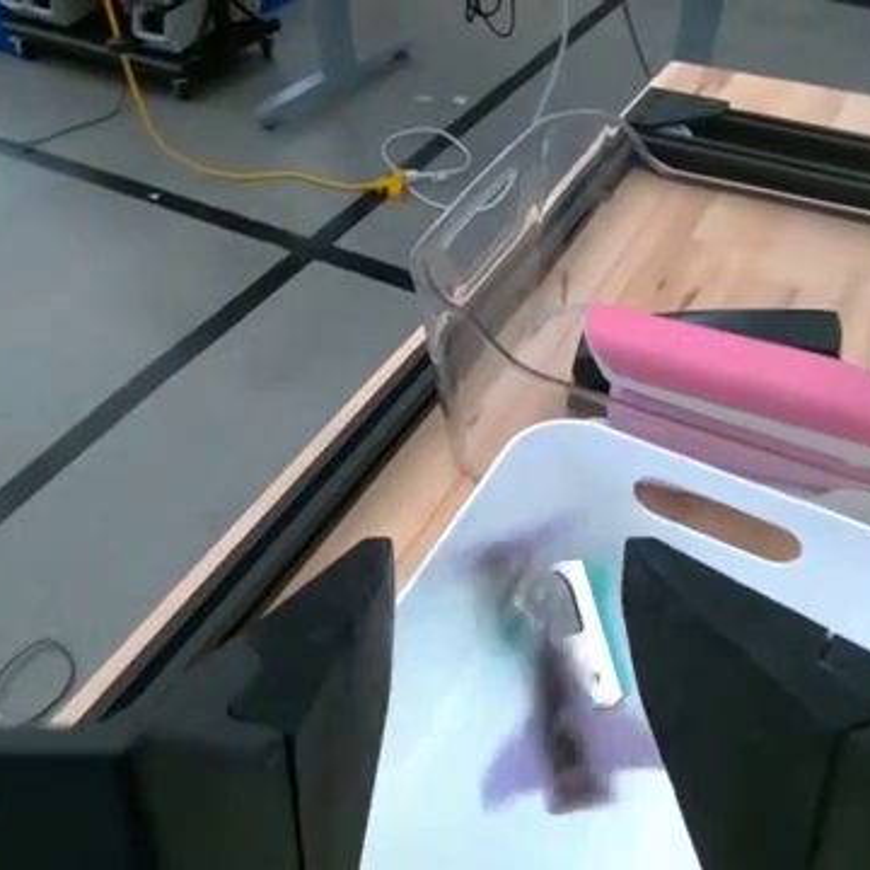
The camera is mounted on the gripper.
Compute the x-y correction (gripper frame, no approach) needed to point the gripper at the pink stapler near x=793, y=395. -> Right by 0.123 meters, down by 0.029 meters
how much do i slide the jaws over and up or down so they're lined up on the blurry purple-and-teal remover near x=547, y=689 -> Right by 0.027 meters, down by 0.127 meters
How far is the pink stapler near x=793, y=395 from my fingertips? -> 0.228 meters
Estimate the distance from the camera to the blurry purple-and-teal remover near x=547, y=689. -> 0.286 meters
